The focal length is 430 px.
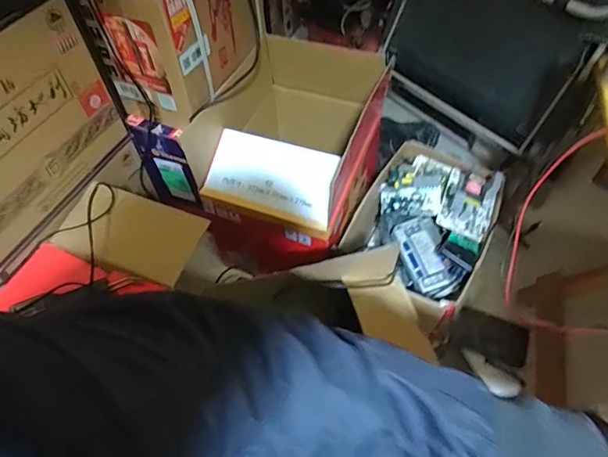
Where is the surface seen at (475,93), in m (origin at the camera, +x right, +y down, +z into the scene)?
(0.429, -0.337, 1.086)

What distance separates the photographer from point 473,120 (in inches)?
44.62

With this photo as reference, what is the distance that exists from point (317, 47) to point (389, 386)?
848 millimetres

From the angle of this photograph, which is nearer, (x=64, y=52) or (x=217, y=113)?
(x=64, y=52)

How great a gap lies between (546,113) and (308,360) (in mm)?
862

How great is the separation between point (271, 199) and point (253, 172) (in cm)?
6.9

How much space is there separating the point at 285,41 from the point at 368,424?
2.873 feet

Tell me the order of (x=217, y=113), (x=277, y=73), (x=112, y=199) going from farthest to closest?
(x=277, y=73)
(x=217, y=113)
(x=112, y=199)

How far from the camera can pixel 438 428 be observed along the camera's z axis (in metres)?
0.268

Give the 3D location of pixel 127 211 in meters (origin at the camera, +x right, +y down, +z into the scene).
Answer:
(-0.344, -0.033, 0.848)

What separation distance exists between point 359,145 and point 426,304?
0.349 m

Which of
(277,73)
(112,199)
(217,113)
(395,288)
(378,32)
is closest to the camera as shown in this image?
(395,288)

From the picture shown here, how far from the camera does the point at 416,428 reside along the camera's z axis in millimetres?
272

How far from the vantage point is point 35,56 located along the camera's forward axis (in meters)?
0.688

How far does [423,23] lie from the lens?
42.73 inches

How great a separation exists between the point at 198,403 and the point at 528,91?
104.3cm

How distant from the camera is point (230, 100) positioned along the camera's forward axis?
0.932m

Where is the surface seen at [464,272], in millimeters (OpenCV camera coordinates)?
(320, 88, 865)

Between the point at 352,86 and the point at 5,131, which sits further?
the point at 352,86

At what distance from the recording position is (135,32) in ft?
2.517

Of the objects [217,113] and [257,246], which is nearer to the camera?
[217,113]

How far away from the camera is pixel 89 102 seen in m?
0.819

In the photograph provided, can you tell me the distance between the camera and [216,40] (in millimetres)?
869
